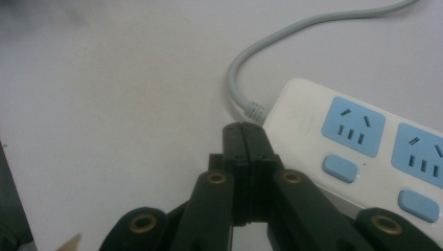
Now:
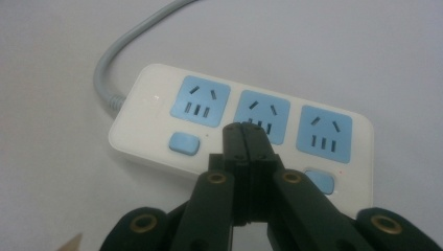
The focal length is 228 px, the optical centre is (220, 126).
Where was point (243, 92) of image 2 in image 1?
[401, 125]
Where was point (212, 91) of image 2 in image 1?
[365, 117]
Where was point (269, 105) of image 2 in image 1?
[432, 144]
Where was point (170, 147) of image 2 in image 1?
[324, 170]
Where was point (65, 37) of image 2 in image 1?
[194, 38]
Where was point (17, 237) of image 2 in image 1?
hidden
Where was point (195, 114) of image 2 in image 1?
[349, 139]
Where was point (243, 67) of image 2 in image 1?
[375, 96]
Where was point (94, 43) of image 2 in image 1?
[221, 48]
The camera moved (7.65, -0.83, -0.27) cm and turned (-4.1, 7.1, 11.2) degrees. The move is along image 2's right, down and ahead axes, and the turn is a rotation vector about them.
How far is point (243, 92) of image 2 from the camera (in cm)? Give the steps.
Match in image 1: (401, 125)
Lens distortion: small
Without the rotation = (401, 125) rotated by (4.1, -7.1, -11.2) degrees = (355, 80)
Shift in x = 355 - 243 = 112 px
Pixels from centre = 355 - 220 = 135 px
Depth = (focal length * move right - pixels from centre * move ahead) / shift = (228 * 7.65 - 135 * (-0.27)) / 112 = (1744.2 - (-36.45)) / 112 = 1780.65 / 112 = 15.9 cm
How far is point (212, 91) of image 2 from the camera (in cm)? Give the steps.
Match in image 1: (365, 117)
Lens distortion: small
Without the rotation = (365, 117) rotated by (4.1, -7.1, -11.2) degrees = (324, 78)
Shift in x = 324 - 212 = 112 px
Pixels from centre = 324 - 220 = 104 px
Depth = (focal length * move right - pixels from centre * move ahead) / shift = (228 * 7.65 - 104 * (-0.27)) / 112 = (1744.2 - (-28.08)) / 112 = 1772.28 / 112 = 15.8 cm
